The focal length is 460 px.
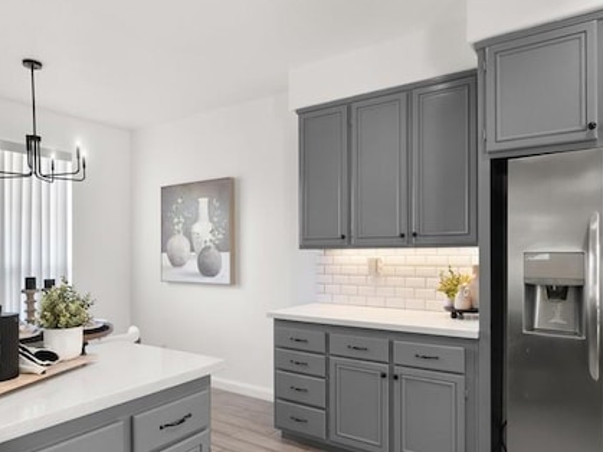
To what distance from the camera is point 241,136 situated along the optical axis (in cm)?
460

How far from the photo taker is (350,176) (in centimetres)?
336

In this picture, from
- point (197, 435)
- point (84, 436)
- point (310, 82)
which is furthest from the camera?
point (310, 82)

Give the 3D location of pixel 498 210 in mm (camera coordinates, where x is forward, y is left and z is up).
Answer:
(2567, -1120, 83)

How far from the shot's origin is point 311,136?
359 cm

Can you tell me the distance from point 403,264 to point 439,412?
1.16 m

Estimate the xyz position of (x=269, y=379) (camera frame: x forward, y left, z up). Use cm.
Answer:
(425, 29, -144)

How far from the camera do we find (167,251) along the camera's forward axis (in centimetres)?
510

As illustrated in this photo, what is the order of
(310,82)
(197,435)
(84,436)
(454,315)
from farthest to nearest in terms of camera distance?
(310,82) → (454,315) → (197,435) → (84,436)

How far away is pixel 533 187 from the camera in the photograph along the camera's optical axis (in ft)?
7.41

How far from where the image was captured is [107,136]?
213 inches

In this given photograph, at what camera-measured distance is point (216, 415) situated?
3858 millimetres

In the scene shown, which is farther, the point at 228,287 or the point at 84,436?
the point at 228,287

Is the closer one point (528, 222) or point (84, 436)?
point (84, 436)

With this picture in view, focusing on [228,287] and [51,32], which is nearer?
[51,32]

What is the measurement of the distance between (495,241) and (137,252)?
4.24 metres

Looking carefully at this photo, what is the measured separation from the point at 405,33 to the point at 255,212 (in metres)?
2.08

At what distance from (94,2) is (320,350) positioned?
8.33ft

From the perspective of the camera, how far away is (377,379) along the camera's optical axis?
2833 mm

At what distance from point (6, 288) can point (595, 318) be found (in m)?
4.75

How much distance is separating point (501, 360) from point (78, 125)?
15.6 ft

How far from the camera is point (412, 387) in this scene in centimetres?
269

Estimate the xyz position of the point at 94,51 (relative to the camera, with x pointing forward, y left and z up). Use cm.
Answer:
(344, 148, 125)
